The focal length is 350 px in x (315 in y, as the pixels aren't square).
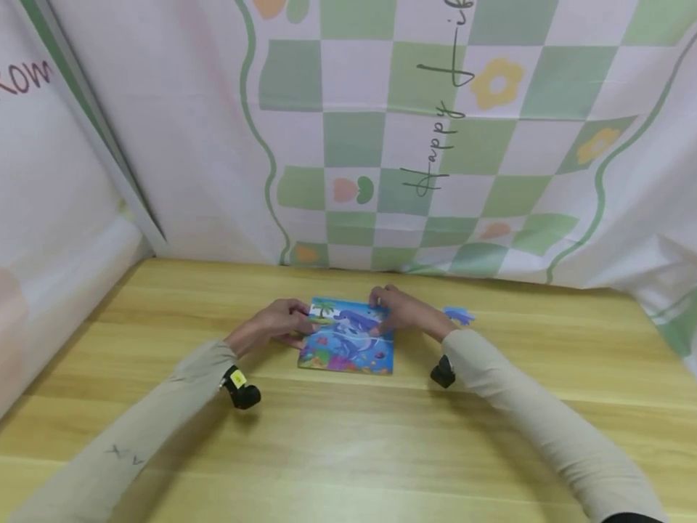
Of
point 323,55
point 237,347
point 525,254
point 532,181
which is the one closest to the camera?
point 323,55

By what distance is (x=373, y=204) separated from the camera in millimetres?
569

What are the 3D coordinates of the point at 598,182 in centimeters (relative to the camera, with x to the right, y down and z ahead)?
(37.5, -13.1, 51.4)

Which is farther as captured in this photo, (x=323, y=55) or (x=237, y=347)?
(x=237, y=347)

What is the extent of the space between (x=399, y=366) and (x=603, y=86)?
1.600 feet

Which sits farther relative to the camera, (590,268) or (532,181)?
(590,268)

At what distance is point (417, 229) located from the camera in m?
0.597

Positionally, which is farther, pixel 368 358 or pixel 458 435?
pixel 368 358

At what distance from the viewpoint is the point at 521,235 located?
0.602m

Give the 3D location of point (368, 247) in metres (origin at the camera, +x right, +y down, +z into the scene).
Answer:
(0.038, -0.028, 0.647)

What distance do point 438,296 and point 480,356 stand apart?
25.2 cm

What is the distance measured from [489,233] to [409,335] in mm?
240

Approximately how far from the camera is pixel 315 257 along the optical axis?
2.276ft

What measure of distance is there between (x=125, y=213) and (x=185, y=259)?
14.8cm

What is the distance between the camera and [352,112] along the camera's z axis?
0.459 meters

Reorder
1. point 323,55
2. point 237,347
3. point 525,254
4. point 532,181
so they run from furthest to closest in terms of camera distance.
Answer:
1. point 525,254
2. point 532,181
3. point 237,347
4. point 323,55

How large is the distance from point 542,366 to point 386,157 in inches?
17.22

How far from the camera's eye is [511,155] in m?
0.474

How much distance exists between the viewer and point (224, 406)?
1.601 ft

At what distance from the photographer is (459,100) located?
1.392 ft

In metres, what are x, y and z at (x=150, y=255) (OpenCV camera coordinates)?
(-0.420, -0.014, 0.742)

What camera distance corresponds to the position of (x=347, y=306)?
0.631 metres

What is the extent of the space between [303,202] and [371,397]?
0.356 metres
